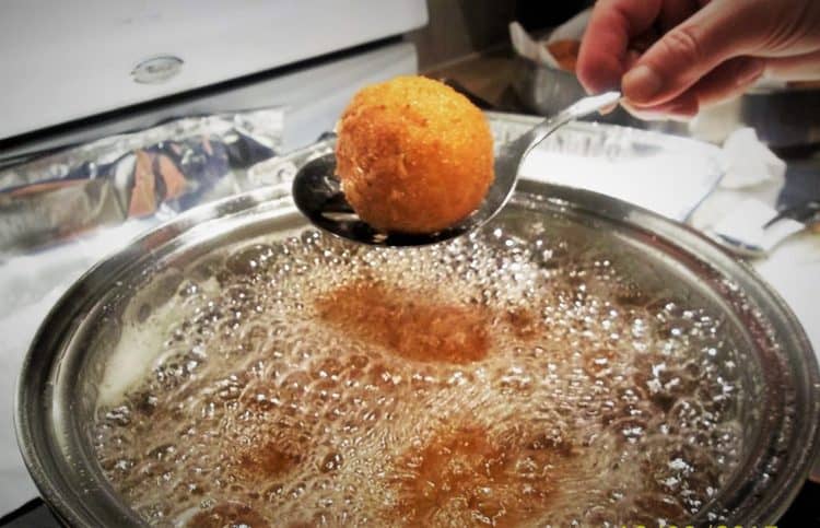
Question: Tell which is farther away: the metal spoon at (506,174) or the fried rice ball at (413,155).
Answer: metal spoon

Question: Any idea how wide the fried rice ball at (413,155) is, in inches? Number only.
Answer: 1.9

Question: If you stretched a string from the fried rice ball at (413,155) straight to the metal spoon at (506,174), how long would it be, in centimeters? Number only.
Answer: 5.9

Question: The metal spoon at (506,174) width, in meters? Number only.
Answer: 0.047

